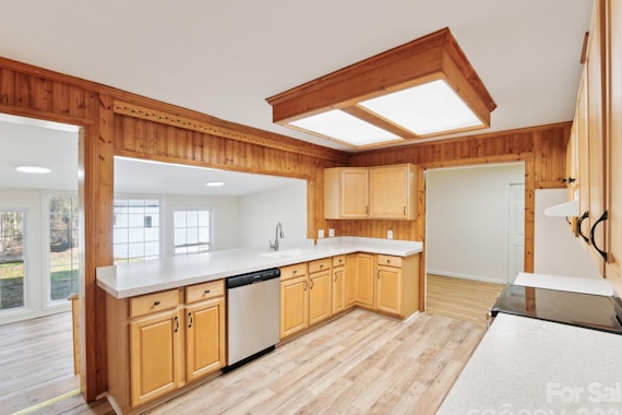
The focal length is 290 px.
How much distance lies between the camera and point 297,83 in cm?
216

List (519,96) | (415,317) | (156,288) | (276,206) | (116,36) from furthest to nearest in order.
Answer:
(276,206), (415,317), (519,96), (156,288), (116,36)

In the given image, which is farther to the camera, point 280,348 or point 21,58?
point 280,348

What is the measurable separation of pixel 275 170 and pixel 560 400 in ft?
10.6

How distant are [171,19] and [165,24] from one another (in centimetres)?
7

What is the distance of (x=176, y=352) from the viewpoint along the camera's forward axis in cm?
215

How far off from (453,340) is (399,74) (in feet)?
9.36

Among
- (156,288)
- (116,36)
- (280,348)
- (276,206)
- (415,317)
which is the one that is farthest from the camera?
(276,206)

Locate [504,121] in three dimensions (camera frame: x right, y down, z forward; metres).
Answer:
(2.04, -0.90, 3.06)

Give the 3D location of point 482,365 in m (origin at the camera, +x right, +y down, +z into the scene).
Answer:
(0.64, 0.59, 1.06)

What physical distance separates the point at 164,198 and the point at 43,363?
310cm

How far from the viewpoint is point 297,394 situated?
87.1 inches

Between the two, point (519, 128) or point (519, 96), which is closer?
point (519, 96)

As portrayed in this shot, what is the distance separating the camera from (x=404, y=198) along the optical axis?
12.8ft

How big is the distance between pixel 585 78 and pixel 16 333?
19.7 feet

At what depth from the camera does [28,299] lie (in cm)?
424

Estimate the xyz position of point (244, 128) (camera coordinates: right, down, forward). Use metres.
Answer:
(-0.72, -0.86, 3.18)

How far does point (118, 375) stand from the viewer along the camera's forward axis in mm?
2009

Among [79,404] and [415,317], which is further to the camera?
[415,317]

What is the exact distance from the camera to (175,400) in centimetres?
216

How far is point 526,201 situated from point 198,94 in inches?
142

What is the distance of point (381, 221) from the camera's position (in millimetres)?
4430

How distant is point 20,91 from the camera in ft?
6.25
